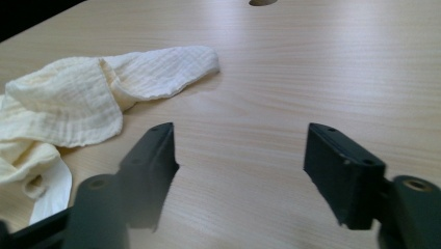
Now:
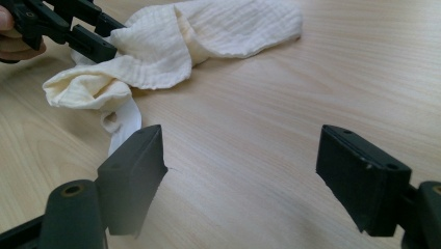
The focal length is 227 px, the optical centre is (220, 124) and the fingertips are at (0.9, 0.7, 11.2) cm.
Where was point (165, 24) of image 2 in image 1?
[94, 82]
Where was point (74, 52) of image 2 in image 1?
out of view
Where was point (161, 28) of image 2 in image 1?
[89, 86]
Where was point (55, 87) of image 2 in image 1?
out of view
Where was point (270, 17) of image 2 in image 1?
[189, 58]
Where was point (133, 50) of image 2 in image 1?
[55, 105]
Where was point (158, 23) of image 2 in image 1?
[85, 80]
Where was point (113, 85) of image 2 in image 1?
[37, 149]
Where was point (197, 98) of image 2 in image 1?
[126, 142]
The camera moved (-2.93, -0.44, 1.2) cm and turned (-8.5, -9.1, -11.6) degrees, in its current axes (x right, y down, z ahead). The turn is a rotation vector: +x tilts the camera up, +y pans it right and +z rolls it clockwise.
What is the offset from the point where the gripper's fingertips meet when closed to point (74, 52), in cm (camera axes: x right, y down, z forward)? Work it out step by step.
In image 1: out of view, so can't triangulate
Depth ~ 26.8 cm
Right of the camera ~ -17.4 cm
Down from the camera ~ -8.6 cm
From the fingertips = (right, down, depth) - fingertips = (-17.4, -8.6, 26.8) - (0.9, 0.7, 11.2) = (-18.3, -9.3, 15.6) cm
Would the fingertips close on that exact spot? no
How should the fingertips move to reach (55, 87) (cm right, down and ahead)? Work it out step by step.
In image 1: out of view, so can't triangulate
Depth ~ 19.7 cm
Right of the camera = (x - centre x) * depth / focal length = (55 - 220) * 19.7 / 227 = -14.3 cm
Down from the camera = (y - centre y) * depth / focal length = (87 - 124) * 19.7 / 227 = -3.2 cm
From the fingertips = (right, down, depth) - fingertips = (-14.3, -3.2, 19.7) - (0.9, 0.7, 11.2) = (-15.2, -3.9, 8.5) cm
Would the fingertips close on that exact spot? no
